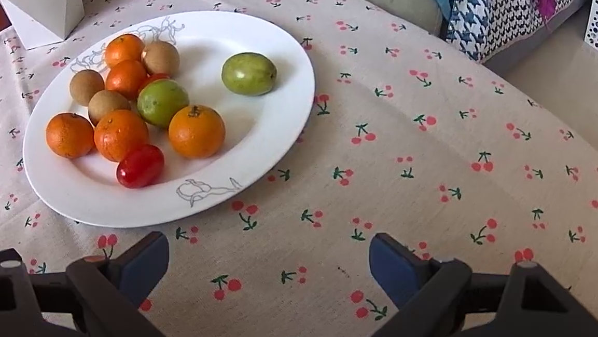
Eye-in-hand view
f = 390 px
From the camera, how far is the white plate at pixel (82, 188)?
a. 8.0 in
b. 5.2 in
a. 8.0 in

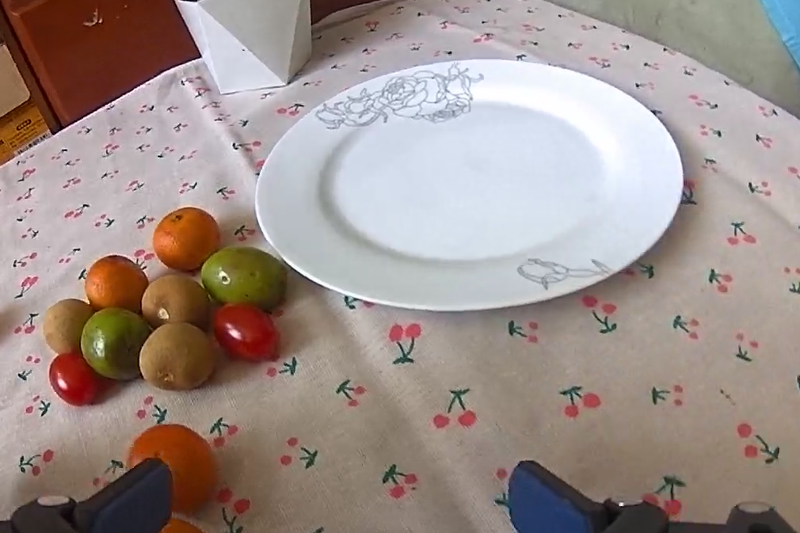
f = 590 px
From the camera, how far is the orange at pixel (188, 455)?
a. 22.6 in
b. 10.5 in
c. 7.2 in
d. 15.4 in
c. 7.2 in

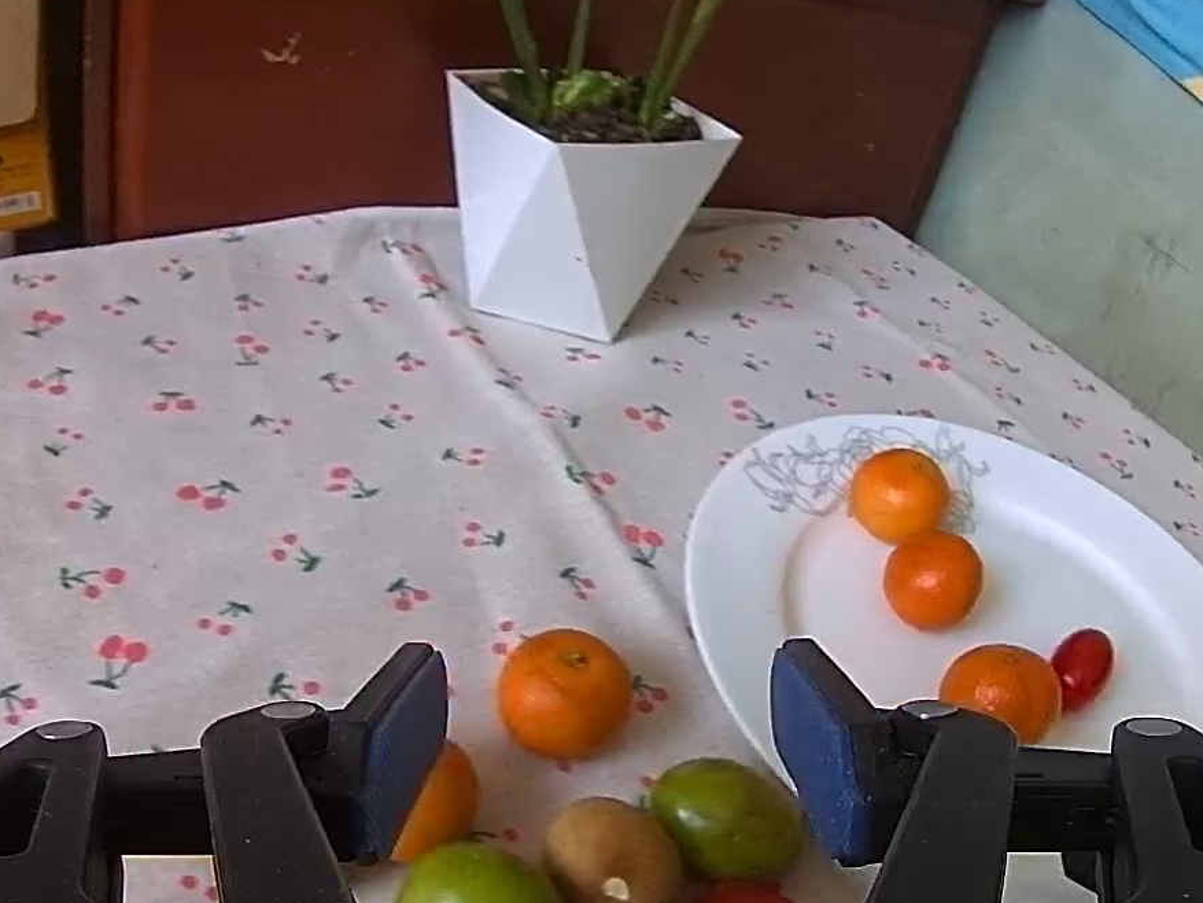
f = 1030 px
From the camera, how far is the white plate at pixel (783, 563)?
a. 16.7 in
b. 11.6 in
b. 11.6 in

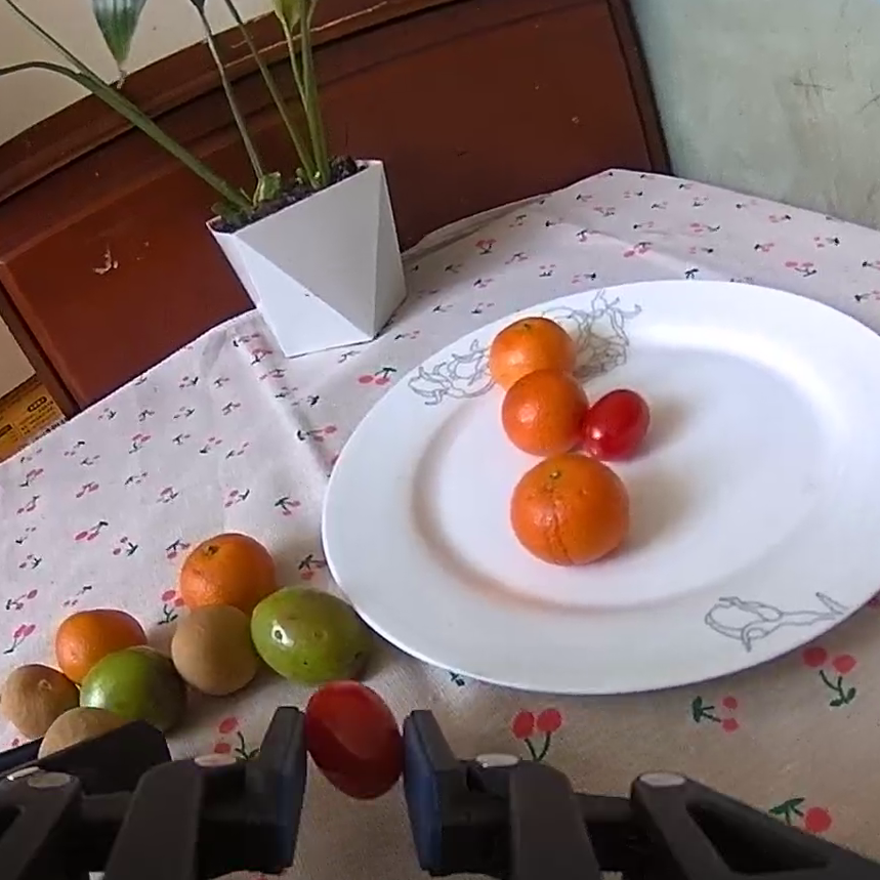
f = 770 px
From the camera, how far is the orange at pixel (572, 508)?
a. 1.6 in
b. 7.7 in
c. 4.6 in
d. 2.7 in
b. 7.7 in

